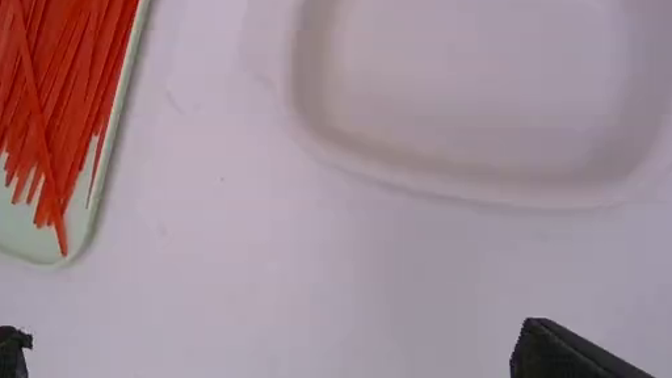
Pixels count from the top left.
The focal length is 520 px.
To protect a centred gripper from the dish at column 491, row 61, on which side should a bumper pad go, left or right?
right
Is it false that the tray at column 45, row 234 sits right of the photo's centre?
yes
